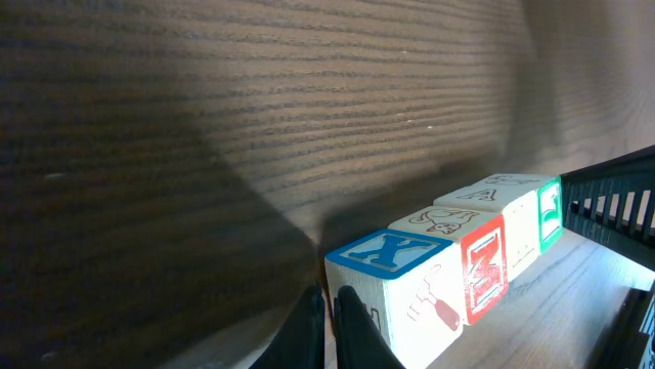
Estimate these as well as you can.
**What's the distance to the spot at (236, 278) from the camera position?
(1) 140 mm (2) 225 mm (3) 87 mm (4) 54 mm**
3

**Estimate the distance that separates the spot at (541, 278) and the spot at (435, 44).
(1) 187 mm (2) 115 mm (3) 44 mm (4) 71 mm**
1

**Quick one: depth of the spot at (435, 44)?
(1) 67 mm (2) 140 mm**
2

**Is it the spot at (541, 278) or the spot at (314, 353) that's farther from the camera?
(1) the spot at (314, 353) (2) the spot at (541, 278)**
2

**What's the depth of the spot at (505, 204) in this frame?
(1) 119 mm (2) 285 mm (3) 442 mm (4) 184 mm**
1

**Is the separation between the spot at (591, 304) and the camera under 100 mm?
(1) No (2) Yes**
1

